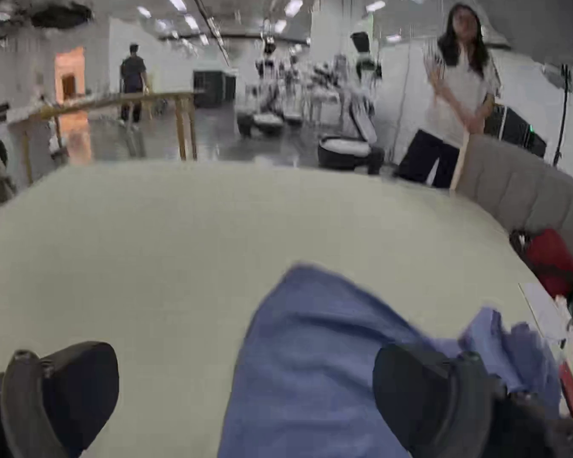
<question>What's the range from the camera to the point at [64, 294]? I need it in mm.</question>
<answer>275 mm</answer>
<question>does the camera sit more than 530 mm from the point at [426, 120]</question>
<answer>Yes</answer>
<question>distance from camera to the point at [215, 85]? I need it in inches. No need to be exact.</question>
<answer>244 in</answer>
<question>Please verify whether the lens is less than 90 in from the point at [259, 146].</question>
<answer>No</answer>
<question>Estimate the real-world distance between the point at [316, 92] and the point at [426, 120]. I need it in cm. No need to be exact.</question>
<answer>288 cm</answer>
